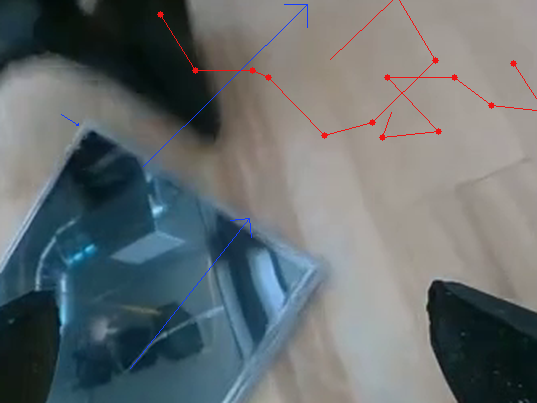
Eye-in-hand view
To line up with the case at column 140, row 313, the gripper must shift left.
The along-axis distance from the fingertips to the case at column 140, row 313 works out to 76 mm.
